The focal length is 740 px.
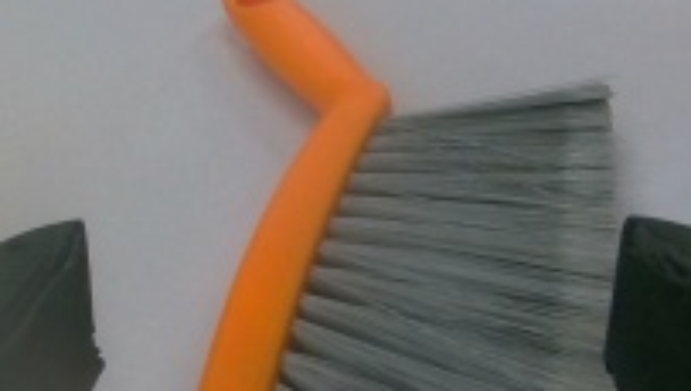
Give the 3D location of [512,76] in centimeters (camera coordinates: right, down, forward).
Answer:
(5.2, -3.7, 23.9)

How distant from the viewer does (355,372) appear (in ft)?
0.46

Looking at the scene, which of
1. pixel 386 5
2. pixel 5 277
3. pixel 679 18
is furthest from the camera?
pixel 386 5

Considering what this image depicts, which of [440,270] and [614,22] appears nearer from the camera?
[440,270]

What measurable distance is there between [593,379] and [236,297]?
0.07 meters

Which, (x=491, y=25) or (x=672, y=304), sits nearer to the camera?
(x=672, y=304)

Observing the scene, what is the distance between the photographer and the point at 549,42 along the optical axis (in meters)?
0.25

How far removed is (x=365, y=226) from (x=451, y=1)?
0.469ft

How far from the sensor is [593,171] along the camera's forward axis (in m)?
0.18

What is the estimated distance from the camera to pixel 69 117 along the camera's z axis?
245mm

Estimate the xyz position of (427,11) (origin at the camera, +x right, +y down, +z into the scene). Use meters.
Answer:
(0.029, -0.067, 0.277)

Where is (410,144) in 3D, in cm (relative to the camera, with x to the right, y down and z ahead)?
(1.6, -1.3, 18.9)

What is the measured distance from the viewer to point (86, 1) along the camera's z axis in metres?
0.31

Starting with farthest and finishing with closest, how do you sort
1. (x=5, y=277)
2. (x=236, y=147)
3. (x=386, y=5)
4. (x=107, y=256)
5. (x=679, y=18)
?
(x=386, y=5)
(x=679, y=18)
(x=236, y=147)
(x=107, y=256)
(x=5, y=277)

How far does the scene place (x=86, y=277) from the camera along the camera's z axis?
0.09m

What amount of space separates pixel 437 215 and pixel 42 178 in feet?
0.41

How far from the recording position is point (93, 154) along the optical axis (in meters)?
0.23

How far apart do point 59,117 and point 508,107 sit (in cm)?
14.8

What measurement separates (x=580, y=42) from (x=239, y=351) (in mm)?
169

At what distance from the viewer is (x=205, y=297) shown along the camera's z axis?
17.7cm

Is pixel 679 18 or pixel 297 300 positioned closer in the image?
pixel 297 300

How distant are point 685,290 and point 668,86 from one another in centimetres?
16.3

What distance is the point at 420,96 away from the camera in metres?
0.23
